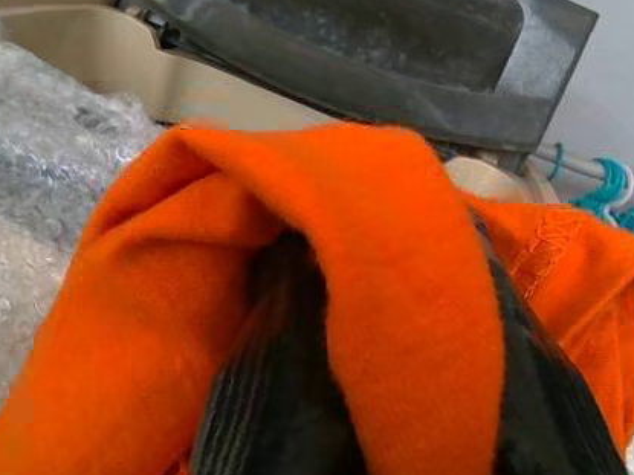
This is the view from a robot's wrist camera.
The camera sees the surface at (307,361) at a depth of 0.060 m.
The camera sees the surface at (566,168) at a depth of 0.627 m.
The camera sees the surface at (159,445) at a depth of 0.078 m.
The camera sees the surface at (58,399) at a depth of 0.078 m.
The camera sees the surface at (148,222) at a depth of 0.079 m.
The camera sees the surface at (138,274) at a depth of 0.080 m.
